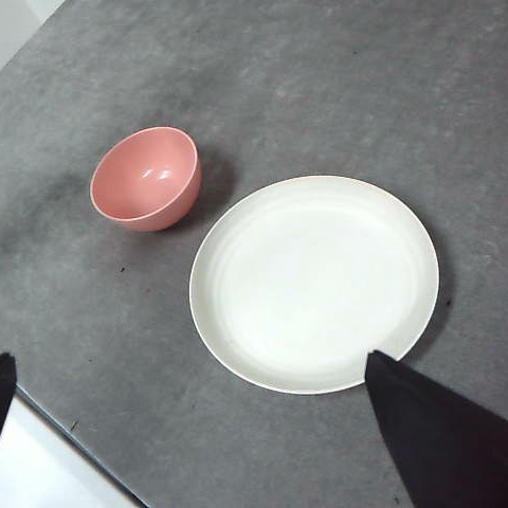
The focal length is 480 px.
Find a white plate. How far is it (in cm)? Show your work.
Position in the image: (314, 275)
Opposite edges: (189, 284), (437, 284)
Apparent size = 437 - 189 = 248 px
Physical size: about 20.1 cm
Distance = focal length * physical size / apparent size = 480 * 20.1 / 248 = 38.9 cm
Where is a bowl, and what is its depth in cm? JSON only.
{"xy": [145, 184], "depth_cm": 54.3}
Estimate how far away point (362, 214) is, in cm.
42.3
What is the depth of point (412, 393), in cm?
9.9
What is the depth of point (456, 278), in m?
0.38
